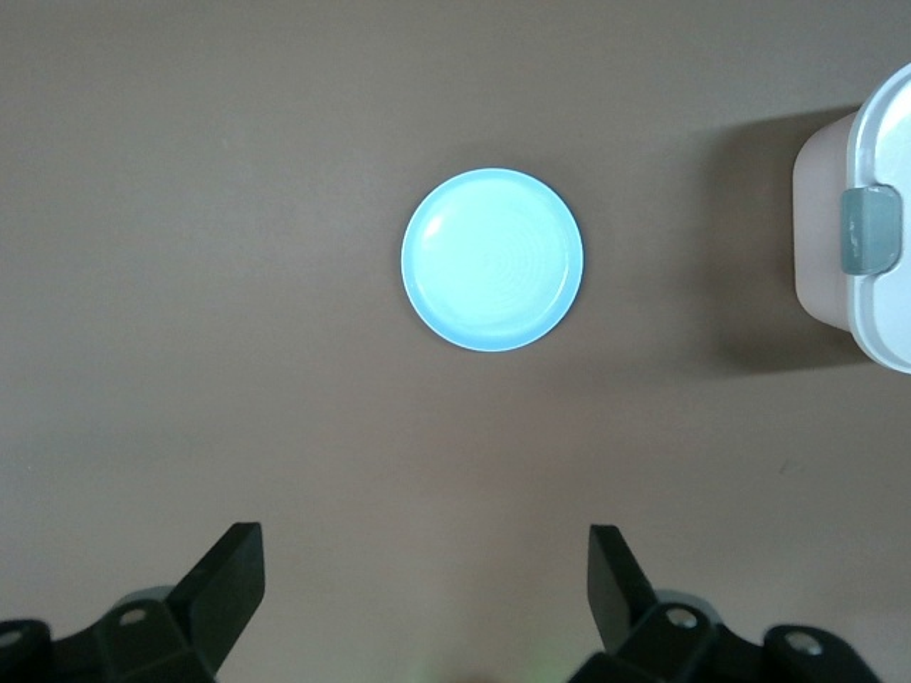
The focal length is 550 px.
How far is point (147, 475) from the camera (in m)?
0.657
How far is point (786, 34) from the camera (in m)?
0.524
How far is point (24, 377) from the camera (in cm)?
64.2
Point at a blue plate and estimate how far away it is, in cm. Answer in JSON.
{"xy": [491, 261], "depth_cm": 57.6}
